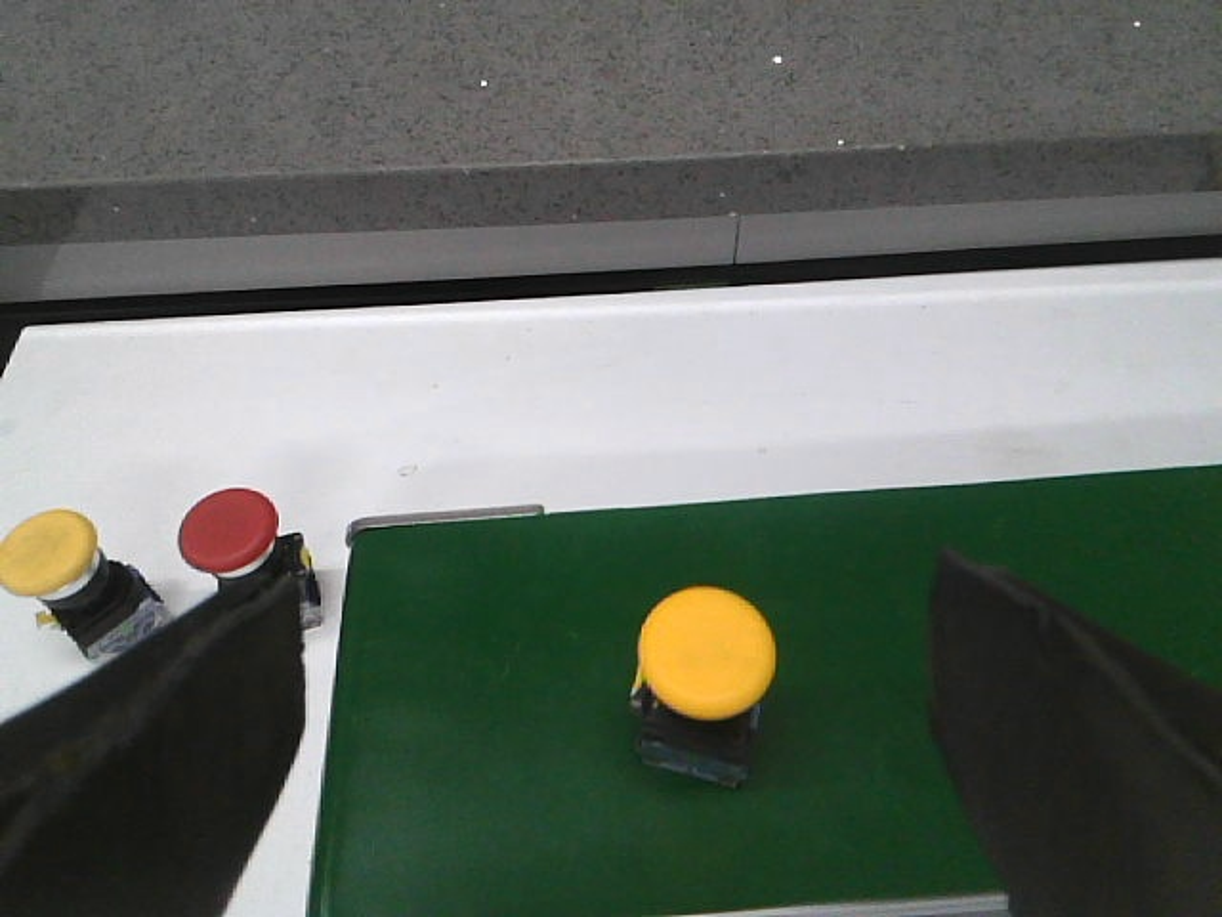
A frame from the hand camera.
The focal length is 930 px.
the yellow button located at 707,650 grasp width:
4 cm
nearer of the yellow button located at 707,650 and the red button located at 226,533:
the yellow button
